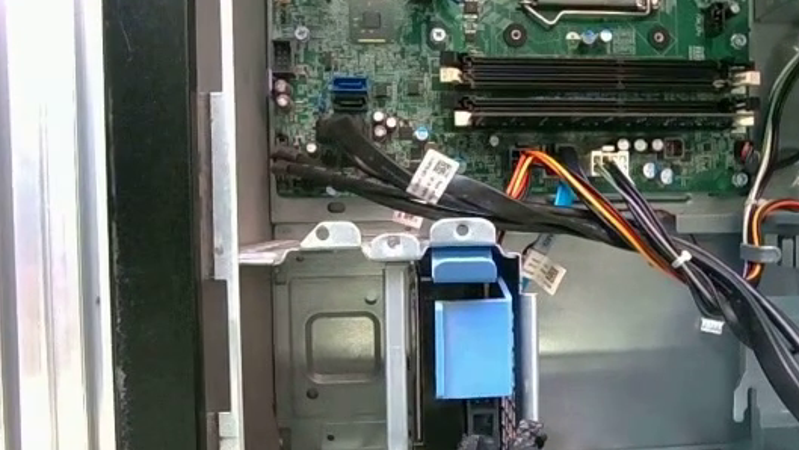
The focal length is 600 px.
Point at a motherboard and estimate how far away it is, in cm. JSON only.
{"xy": [487, 11], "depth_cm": 29.9}
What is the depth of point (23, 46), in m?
0.292
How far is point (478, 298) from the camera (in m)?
0.163
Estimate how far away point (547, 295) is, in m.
0.324
